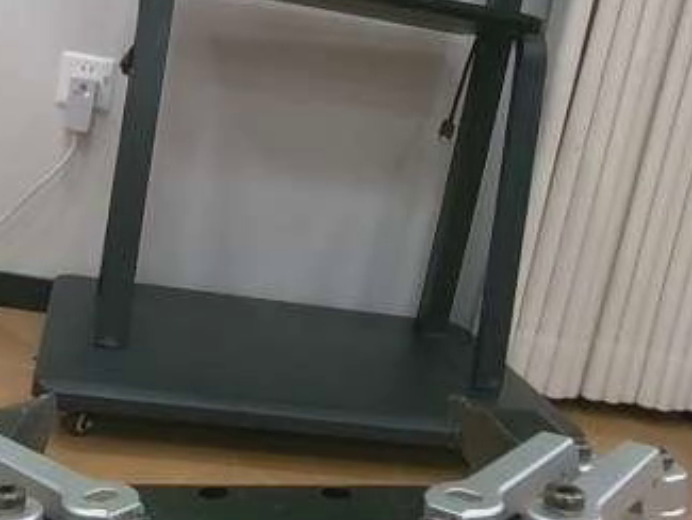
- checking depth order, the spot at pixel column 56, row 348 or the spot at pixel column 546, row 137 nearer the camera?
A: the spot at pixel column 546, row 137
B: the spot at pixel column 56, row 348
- B
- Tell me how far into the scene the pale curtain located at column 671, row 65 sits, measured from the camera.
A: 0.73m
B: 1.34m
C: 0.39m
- B
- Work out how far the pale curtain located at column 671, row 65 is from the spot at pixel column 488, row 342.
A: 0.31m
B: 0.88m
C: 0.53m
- C
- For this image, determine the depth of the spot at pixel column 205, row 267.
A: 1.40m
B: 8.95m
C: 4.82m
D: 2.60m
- A
